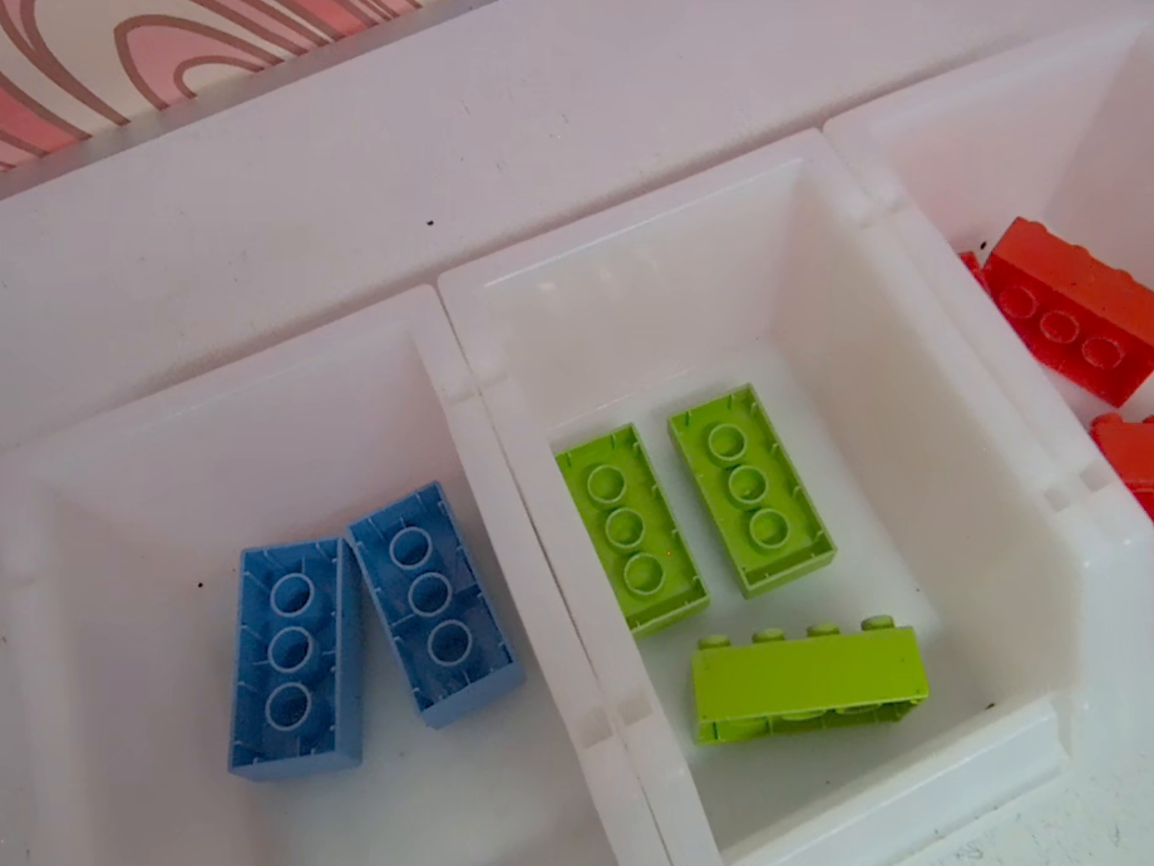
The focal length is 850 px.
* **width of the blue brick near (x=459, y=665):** 0.030 m
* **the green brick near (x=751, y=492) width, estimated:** 0.032 m
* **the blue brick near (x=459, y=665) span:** 0.068 m
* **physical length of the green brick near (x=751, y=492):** 0.064 m
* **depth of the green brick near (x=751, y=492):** 0.280 m
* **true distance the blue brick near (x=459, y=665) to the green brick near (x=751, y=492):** 0.107 m
